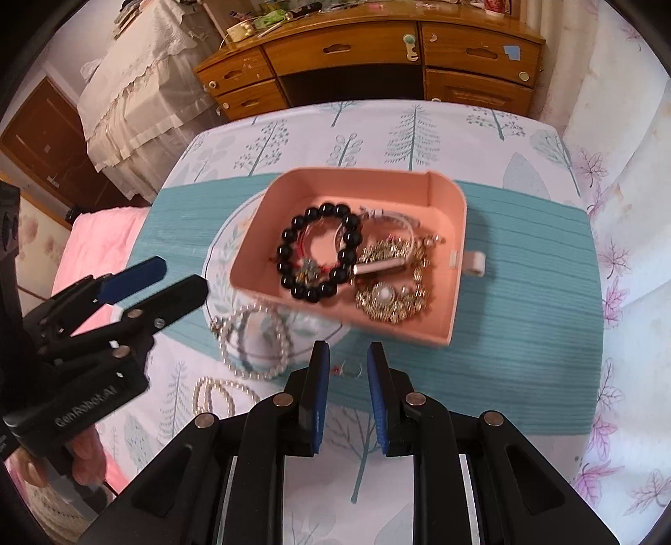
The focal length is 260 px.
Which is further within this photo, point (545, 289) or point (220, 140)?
point (220, 140)

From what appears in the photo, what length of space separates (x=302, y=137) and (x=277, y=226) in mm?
163

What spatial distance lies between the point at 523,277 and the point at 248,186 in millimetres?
329

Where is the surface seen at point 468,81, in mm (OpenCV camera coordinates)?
(354, -601, 504)

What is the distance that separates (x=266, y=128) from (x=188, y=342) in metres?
0.34

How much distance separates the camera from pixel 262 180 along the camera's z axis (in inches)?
11.71

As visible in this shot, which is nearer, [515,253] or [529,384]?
[529,384]

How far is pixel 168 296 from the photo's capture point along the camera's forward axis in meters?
0.11

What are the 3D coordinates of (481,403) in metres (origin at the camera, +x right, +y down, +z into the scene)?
(0.105, 0.090, 0.166)

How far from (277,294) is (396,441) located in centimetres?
18.7

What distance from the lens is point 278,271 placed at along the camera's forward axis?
0.23 metres

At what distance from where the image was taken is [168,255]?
0.994 ft

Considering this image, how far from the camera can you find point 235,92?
0.73 metres

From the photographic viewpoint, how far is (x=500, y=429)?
60 mm

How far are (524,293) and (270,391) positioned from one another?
0.781ft

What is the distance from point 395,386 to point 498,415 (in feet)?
0.13

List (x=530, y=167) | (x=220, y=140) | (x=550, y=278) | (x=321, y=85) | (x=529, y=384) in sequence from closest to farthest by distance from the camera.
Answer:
1. (x=529, y=384)
2. (x=550, y=278)
3. (x=530, y=167)
4. (x=220, y=140)
5. (x=321, y=85)

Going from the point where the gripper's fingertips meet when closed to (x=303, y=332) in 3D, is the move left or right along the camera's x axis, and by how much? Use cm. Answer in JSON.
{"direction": "left", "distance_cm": 3.8}

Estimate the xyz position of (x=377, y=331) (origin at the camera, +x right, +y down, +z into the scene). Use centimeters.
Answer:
(2.4, 3.3, 19.3)

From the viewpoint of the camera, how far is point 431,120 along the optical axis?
0.27 m

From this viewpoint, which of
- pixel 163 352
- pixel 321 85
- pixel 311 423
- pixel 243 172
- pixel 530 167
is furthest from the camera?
pixel 321 85

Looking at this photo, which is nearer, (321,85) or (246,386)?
(246,386)

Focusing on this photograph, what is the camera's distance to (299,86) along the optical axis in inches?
27.23

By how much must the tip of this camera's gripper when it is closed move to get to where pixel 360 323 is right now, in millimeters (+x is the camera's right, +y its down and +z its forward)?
(8, -13, 41)

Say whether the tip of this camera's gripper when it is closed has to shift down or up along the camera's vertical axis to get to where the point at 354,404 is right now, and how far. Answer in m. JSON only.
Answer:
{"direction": "down", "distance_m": 0.055}

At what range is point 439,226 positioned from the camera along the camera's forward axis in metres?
0.22

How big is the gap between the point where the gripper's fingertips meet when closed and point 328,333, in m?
0.09
